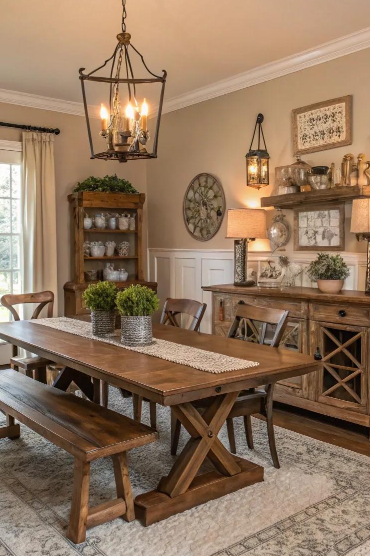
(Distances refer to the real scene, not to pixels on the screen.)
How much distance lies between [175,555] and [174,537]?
0.14m

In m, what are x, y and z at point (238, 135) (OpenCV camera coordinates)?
(0.50, -1.32, 4.88)

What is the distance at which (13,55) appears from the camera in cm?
419

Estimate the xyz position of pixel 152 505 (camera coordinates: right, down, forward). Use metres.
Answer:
(-0.15, 1.00, 2.34)

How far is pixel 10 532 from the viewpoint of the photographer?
2263 mm

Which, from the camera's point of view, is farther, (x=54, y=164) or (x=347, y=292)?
(x=54, y=164)

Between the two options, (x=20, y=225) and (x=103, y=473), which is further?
(x=20, y=225)

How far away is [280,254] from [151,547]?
284cm

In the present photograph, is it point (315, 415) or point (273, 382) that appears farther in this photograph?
point (315, 415)

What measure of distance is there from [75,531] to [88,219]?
381 centimetres

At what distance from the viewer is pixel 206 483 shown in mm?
2537

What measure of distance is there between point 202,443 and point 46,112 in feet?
13.9

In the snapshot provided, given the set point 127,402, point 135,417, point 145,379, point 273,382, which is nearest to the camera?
point 145,379

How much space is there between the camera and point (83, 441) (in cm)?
220

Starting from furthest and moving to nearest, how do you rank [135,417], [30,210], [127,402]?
[30,210] → [127,402] → [135,417]

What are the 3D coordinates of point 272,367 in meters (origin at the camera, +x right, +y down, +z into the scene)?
(0.39, 0.39, 2.35)

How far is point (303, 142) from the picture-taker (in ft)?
14.0

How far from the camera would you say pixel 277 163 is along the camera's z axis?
453 centimetres

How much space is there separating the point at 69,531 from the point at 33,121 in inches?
169

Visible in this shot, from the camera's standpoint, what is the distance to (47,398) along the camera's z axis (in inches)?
110

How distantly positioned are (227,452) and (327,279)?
5.25ft

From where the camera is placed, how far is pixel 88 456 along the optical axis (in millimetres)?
2095

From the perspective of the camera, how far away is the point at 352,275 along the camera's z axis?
3968 mm
